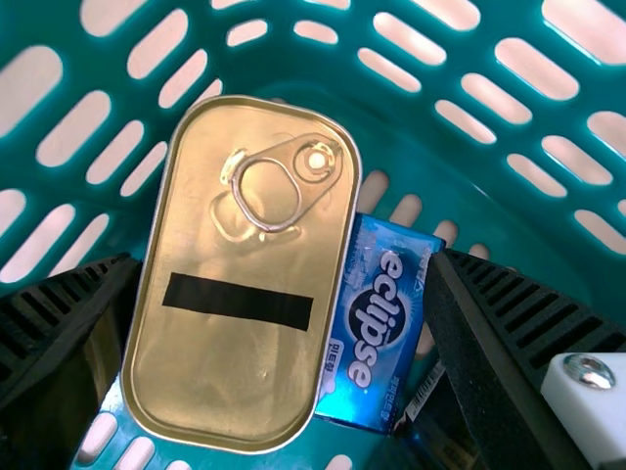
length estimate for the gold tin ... 4 inches
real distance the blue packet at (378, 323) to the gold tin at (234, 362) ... 2 inches
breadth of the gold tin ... 2 inches
